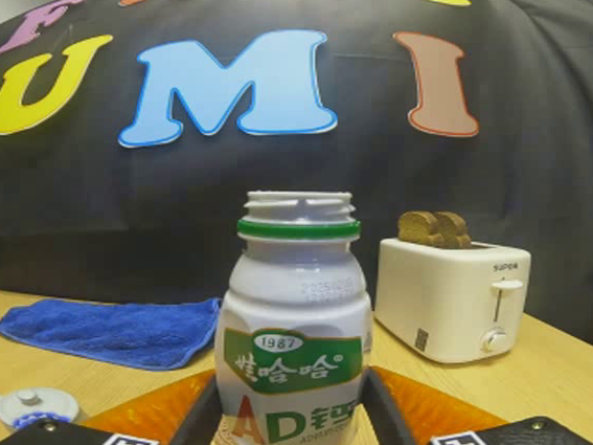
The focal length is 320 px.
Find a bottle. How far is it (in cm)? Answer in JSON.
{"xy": [296, 310], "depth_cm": 10.3}
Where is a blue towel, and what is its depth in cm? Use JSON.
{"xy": [152, 345], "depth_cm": 37.4}
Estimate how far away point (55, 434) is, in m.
0.063
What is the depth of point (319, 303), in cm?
10.3
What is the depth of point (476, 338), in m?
0.298
